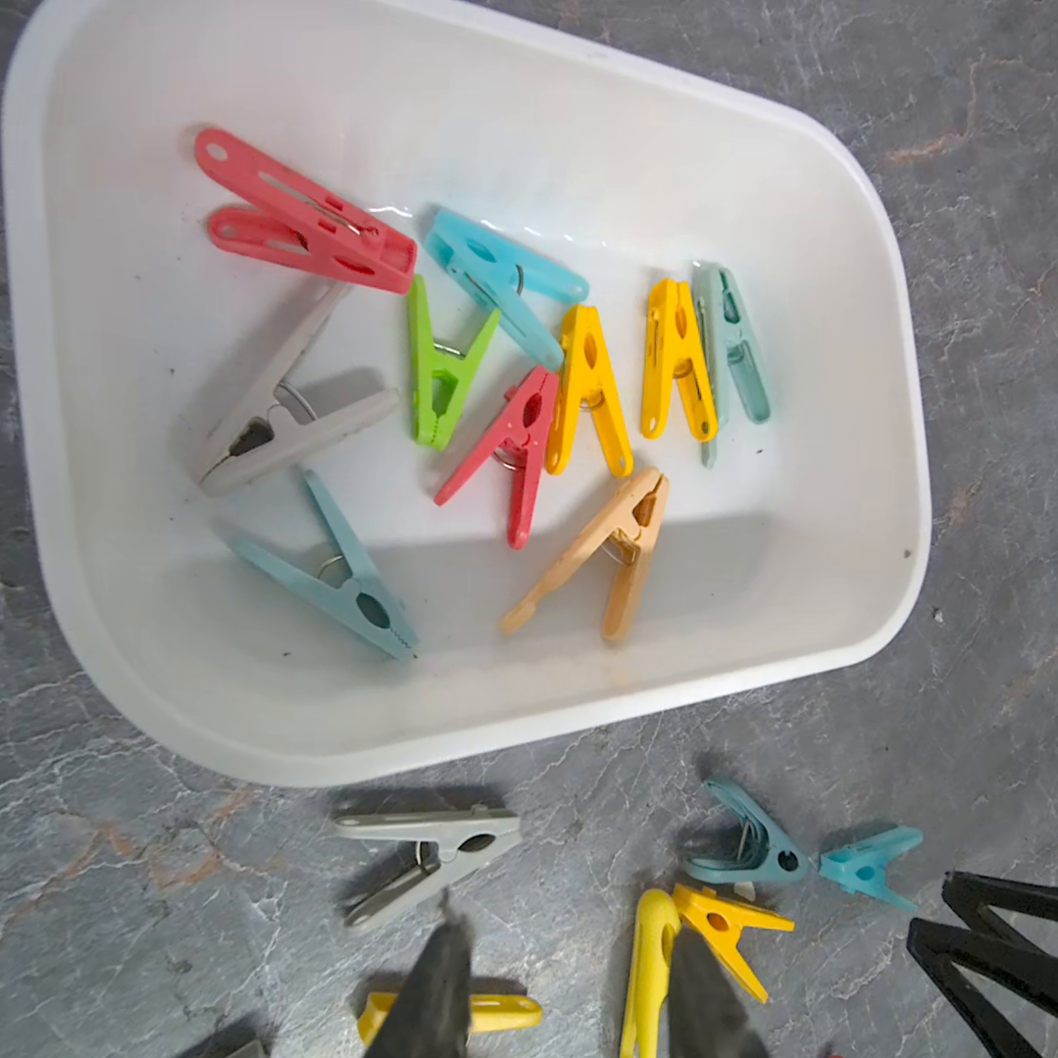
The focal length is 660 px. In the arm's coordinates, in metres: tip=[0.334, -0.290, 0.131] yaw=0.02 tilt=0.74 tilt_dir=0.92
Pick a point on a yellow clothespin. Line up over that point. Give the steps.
Yellow clothespin: at (646, 997)
Going straight down, the gripper lands at: (562, 953)
Error right in the picture ≈ -0.001 m
Error up in the picture ≈ 0.004 m
Picture right, in the arm's axes = (cos(yaw), sin(yaw)) = (cos(0.02), sin(0.02)) = (1.000, 0.020)
Picture up, in the arm's axes = (-sin(yaw), cos(yaw)) = (-0.020, 1.000)
Move = error right × picture right + error up × picture up = -0.001 × (1.000, 0.020) + 0.004 × (-0.020, 1.000) = (-0.001, 0.004) m
New position = tip + move = (0.334, -0.290) + (-0.001, 0.004) = (0.333, -0.286) m
Length of the move = √((-0.001)² + 0.004²) = 0.004 m
Lined up to begin with (within 0.02 m)? 0.004 < 0.02, so yes
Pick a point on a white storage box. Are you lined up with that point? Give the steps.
White storage box: at (42, 428)
Going straight down, the gripper lands at: (562, 953)
Error right in the picture ≈ -0.072 m
Error up in the picture ≈ 0.077 m
Picture right, in the arm's axes = (cos(yaw), sin(yaw)) = (cos(0.02), sin(0.02)) = (1.000, 0.020)
Picture up, in the arm's axes = (-sin(yaw), cos(yaw)) = (-0.020, 1.000)
Move = error right × picture right + error up × picture up = -0.072 × (1.000, 0.020) + 0.077 × (-0.020, 1.000) = (-0.074, 0.076) m
New position = tip + move = (0.334, -0.290) + (-0.074, 0.076) = (0.260, -0.214) m
Length of the move = √((-0.074)² + 0.076²) = 0.106 m
Lined up (within 0.02 m)? 0.106 ≥ 0.02, so no
